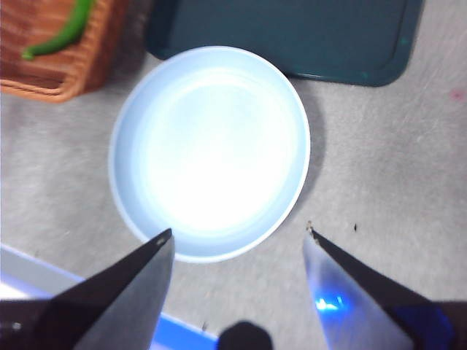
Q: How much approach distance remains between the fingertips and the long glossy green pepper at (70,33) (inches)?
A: 12.2 in.
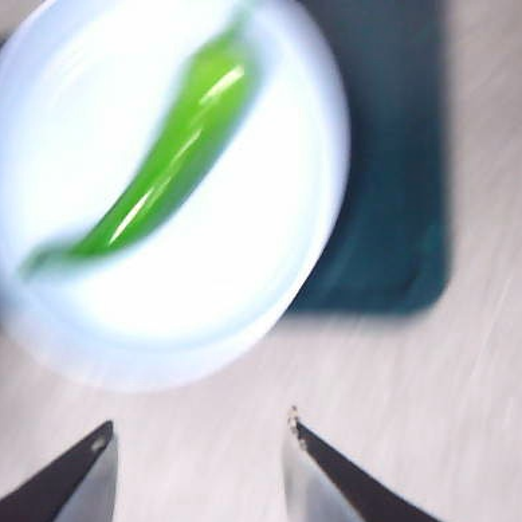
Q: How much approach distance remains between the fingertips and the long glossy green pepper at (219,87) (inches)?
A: 6.7 in.
